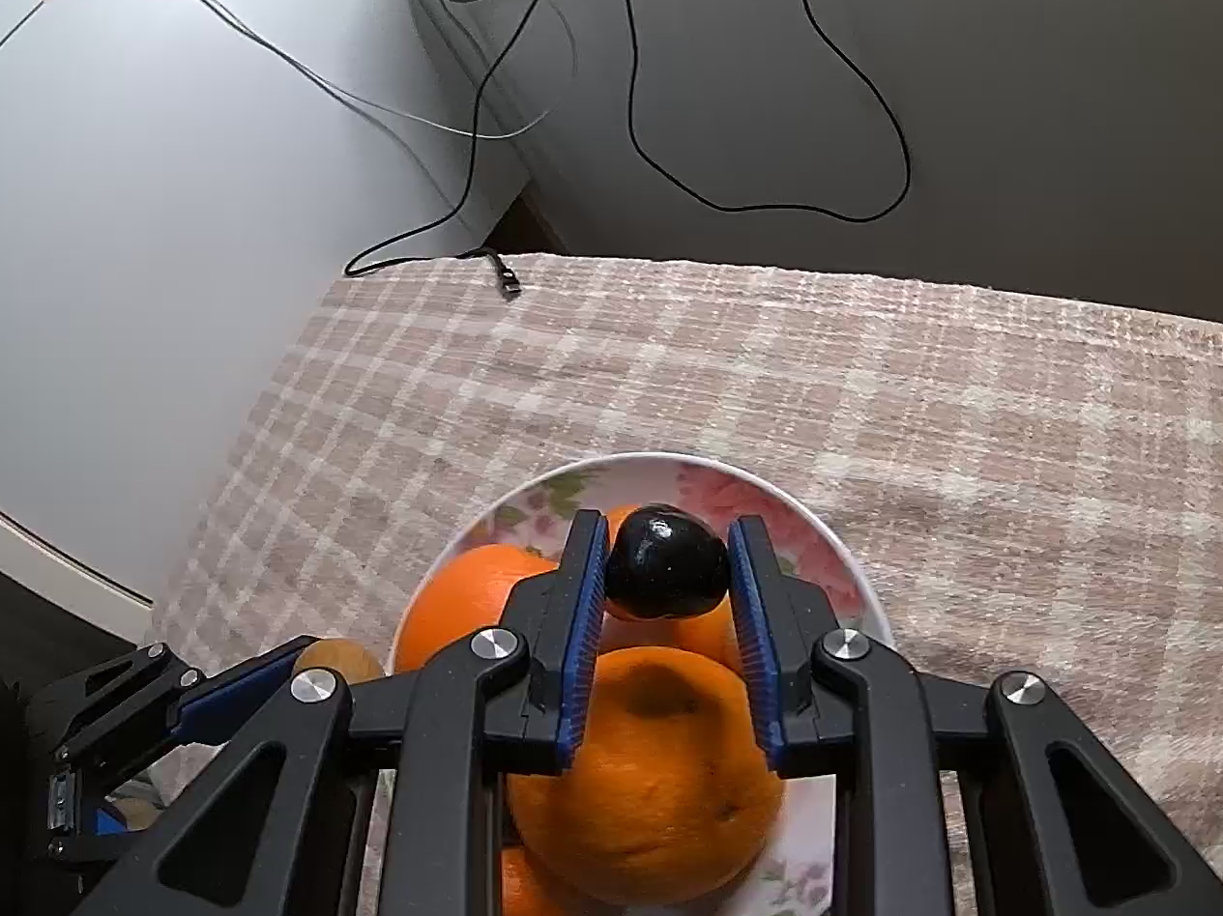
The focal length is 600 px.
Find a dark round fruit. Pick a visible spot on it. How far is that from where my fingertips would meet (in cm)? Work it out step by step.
Where the fingertips would meet: at (666, 545), depth ≈ 12.9 cm
Dark round fruit: at (665, 565), depth ≈ 11.0 cm
Ahead = object depth - fingertip depth = 11.0 - 12.9 = -1.9 cm
Right of the fingertips ≈ 0.0 cm
Down from the fingertips ≈ -0.1 cm
Distance = √(ahead² + right² + down²) = √((-1.9)² + 0.0² + (-0.1)²) = 1.9 cm
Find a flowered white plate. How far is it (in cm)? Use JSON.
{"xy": [789, 871], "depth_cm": 11.7}
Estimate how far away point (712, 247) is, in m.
0.663
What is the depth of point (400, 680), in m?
0.074
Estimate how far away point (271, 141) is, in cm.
40.5
